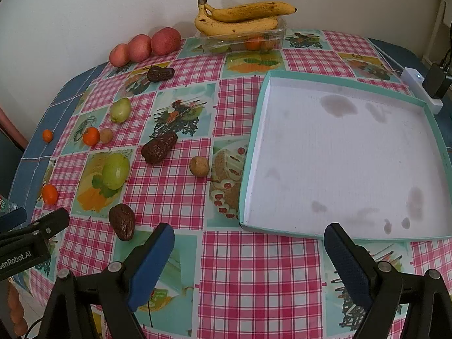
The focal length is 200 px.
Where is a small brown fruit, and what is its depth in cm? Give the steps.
Position in the image: (198, 165)
Edge pixels: (199, 156), (199, 176)
Span in the image = 176 − 156 = 20 px
Physical span ≈ 2.4 cm
Distance from the camera = focal length × physical span ÷ span in the image = 200 × 2.4 ÷ 20 = 24.0 cm
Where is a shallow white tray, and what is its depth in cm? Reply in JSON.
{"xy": [356, 155], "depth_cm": 23.2}
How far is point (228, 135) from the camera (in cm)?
26.8
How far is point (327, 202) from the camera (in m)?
0.209
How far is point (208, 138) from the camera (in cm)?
27.0
